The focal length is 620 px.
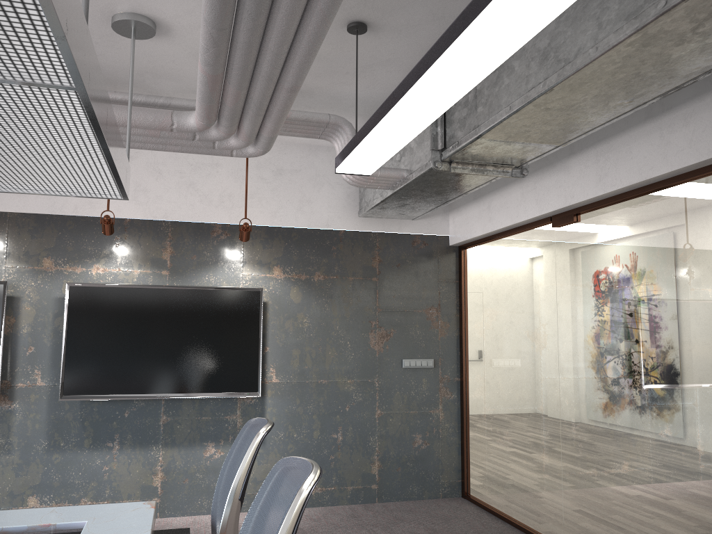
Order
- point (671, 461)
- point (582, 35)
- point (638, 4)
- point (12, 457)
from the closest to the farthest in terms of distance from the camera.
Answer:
point (638, 4)
point (582, 35)
point (671, 461)
point (12, 457)

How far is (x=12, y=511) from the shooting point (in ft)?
8.96

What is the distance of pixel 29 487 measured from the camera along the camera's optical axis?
495 cm

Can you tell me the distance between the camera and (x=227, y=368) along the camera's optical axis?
5341 millimetres

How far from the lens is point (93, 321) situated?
5094 mm

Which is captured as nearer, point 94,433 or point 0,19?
point 0,19

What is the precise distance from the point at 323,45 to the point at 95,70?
2035 mm

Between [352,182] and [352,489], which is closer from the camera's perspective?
[352,182]

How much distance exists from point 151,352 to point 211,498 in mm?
1369

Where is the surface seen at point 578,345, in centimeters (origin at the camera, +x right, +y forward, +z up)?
(156, 431, -55)

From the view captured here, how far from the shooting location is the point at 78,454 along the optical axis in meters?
5.07

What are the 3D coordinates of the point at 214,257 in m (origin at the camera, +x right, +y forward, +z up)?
(-1.27, 5.54, 0.08)

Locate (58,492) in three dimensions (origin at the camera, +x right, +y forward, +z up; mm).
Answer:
(-2416, 5001, -1830)

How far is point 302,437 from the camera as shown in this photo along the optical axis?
5580 millimetres

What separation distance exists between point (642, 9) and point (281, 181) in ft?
12.8

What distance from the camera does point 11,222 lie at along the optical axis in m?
5.12

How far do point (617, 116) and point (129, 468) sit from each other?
453cm

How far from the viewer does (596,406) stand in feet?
13.5

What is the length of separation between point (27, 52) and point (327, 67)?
8.80ft

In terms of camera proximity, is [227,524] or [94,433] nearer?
[227,524]

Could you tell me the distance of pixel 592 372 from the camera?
4.16m

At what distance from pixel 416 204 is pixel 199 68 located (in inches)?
107

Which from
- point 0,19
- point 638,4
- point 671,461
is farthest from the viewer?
point 671,461
